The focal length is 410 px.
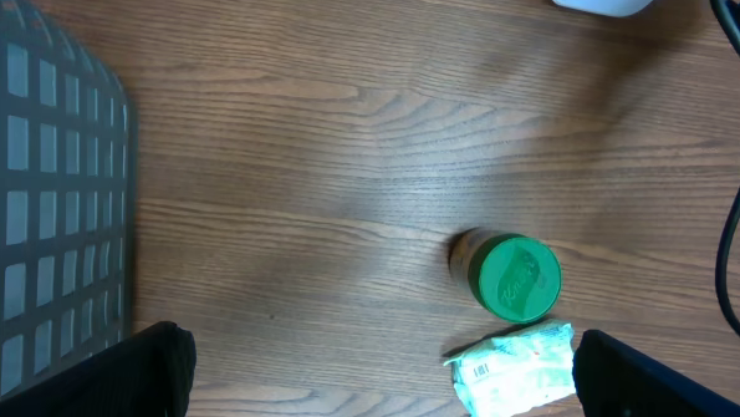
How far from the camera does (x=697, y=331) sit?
0.400m

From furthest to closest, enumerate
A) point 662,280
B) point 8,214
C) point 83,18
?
point 662,280 > point 83,18 > point 8,214

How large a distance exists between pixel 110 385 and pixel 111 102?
28.8 cm

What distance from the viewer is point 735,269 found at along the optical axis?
400 mm

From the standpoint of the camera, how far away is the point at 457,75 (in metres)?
0.376

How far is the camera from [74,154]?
0.818 feet

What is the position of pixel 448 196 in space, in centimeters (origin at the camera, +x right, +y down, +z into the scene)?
(7.4, -1.2, 37.9)

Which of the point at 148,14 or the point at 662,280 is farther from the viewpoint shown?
the point at 662,280

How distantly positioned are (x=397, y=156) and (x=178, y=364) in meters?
0.300

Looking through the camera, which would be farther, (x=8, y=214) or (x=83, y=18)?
(x=83, y=18)

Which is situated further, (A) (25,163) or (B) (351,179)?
(B) (351,179)

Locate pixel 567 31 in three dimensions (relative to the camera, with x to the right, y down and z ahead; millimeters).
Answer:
(191, -171, 381)

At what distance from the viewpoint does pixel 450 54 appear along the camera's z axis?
1.229ft

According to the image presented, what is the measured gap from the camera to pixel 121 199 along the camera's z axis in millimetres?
318

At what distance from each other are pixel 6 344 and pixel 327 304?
0.225 metres

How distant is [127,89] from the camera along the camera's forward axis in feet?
1.175

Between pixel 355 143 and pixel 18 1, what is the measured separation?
9.35 inches

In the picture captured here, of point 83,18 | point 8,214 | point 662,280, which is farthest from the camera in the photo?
point 662,280

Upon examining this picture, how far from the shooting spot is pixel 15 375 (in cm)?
20.4

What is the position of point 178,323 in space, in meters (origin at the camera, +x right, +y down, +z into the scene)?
(-0.173, 0.103, 0.369)

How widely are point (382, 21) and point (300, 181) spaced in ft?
0.542

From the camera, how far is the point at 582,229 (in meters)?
0.389

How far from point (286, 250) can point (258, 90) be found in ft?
0.483
